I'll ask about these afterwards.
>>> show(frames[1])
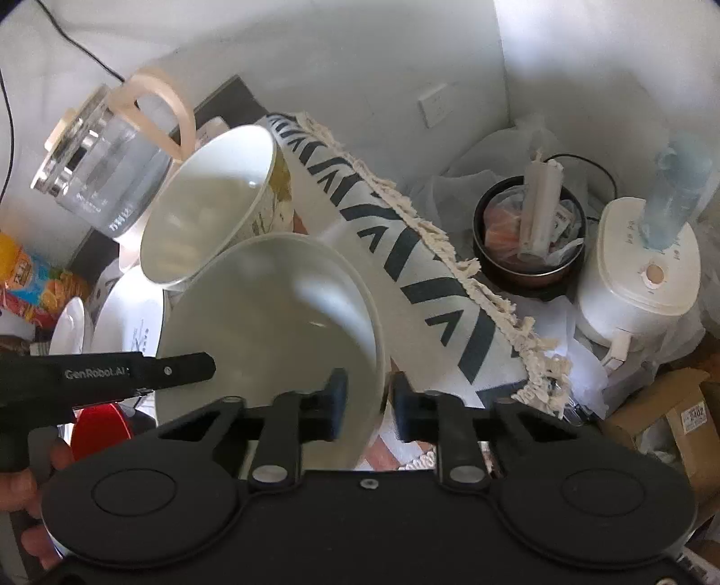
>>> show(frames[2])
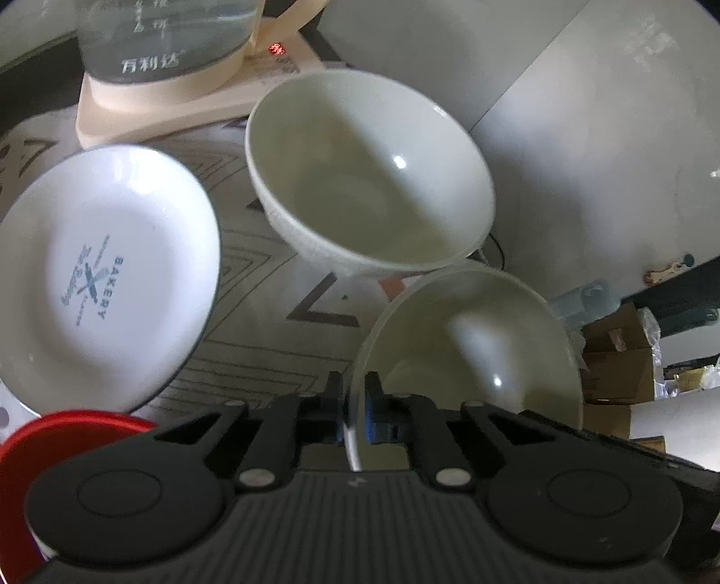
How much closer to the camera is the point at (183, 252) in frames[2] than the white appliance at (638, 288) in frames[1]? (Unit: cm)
19.2 centimeters.
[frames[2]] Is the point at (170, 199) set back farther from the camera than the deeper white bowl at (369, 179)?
No.
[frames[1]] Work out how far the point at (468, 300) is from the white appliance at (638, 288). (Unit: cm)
36.9 centimeters.
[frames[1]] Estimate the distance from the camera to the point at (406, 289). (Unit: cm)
22.0 centimeters.
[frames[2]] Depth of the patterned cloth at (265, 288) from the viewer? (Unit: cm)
20.3 centimeters.
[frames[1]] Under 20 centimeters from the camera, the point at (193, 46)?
No.
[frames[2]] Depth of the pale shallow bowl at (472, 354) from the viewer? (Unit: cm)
21.3 centimeters.
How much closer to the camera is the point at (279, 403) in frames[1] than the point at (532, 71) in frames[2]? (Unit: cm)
48.5 centimeters.
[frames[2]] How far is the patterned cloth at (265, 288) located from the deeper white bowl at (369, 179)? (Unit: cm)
12.2 centimeters.
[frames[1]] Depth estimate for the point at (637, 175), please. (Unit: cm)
52.4 centimeters.
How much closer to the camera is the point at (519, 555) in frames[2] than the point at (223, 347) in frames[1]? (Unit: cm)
15.0 centimeters.
